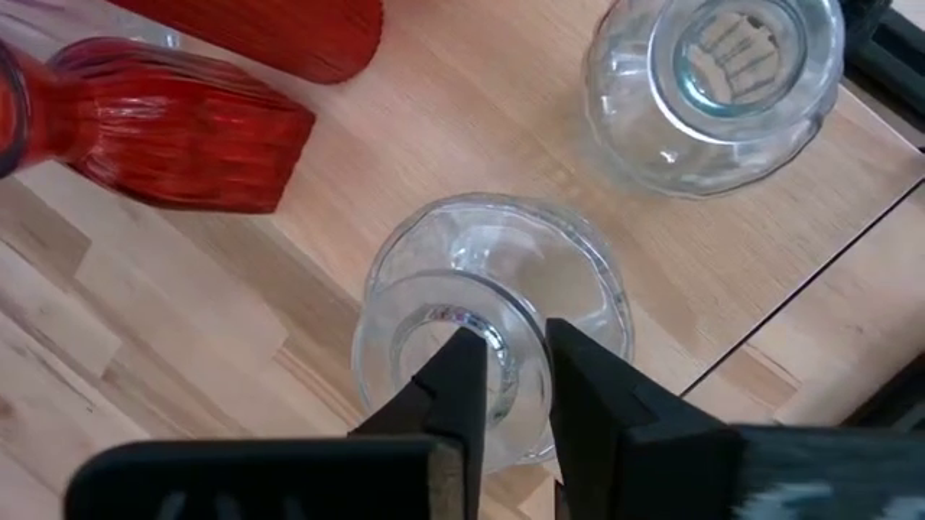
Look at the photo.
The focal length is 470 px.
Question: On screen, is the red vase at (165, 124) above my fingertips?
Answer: Yes.

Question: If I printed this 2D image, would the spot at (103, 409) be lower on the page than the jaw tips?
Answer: Yes.

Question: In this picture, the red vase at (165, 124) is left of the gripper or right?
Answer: To grasp the red vase at (165, 124), the jaws have to slide left.

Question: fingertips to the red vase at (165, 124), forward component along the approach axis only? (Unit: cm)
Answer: The axial distance from the jaws to the red vase at (165, 124) is 5.7 centimetres.

